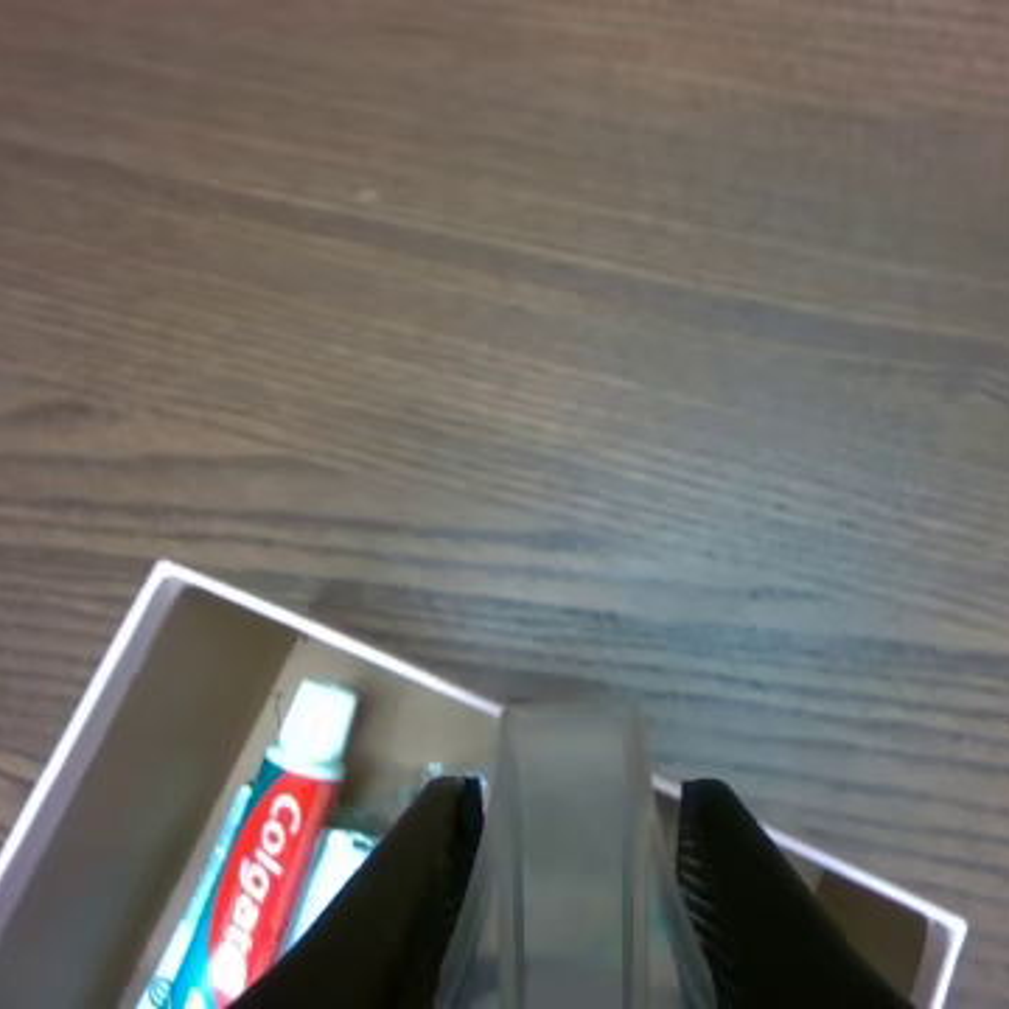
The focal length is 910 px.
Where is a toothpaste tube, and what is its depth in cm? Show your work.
Position in the image: (245, 923)
Endpoints: (236, 837), (309, 865)
Size in pixels = √((309 - 236)² + (865 - 837)²) = 78 px
Real size ≈ 2.0 cm
Depth = focal length × real size / size in pixels = 910 × 2.0 / 78 = 23.3 cm
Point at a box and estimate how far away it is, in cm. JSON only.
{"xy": [214, 654], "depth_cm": 24.0}
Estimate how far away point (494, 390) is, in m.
0.32
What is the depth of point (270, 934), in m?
0.24
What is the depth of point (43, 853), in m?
0.20
